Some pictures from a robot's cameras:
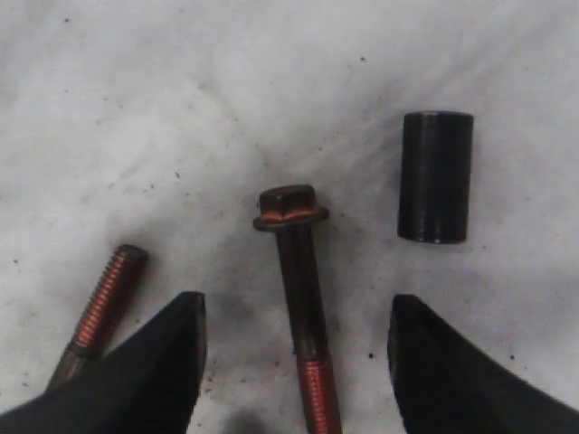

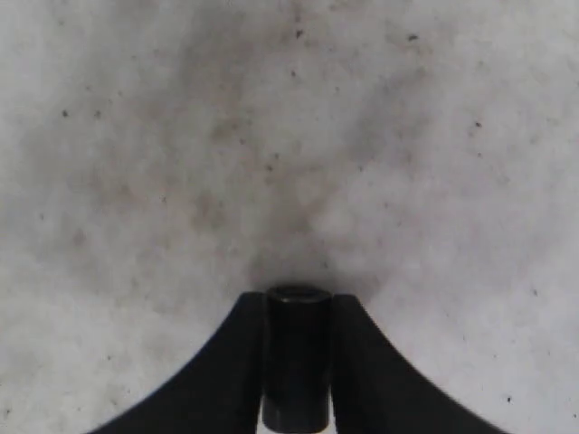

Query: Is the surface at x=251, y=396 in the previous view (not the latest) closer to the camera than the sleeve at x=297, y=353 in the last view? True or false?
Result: False.
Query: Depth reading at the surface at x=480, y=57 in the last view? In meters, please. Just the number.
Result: 0.113
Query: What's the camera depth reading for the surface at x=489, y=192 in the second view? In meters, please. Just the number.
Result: 0.124
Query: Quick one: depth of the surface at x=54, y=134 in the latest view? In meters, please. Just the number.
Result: 0.107
